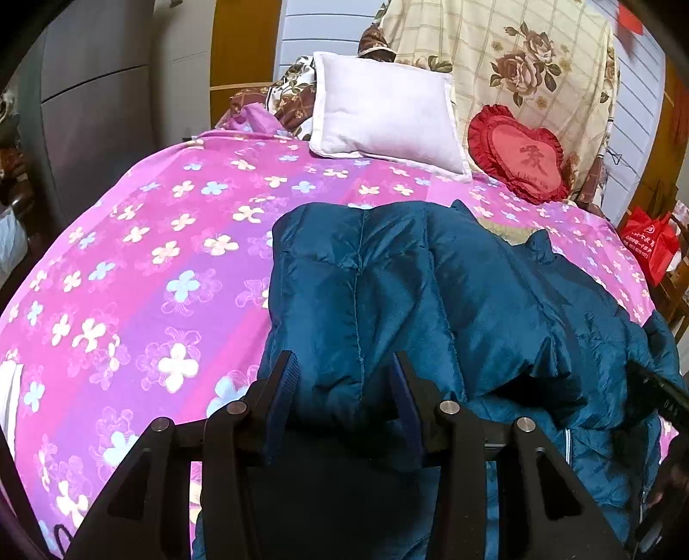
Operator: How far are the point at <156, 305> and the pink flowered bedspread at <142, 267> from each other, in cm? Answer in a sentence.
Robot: I get 7.1 centimetres.
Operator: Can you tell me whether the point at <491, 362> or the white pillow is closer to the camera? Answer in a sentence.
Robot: That's the point at <491, 362>.
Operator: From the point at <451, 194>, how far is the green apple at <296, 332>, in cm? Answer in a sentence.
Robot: There isn't a green apple in this view.
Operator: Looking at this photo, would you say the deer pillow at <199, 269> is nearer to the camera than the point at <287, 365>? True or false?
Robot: I can't answer that: there isn't a deer pillow in the photo.
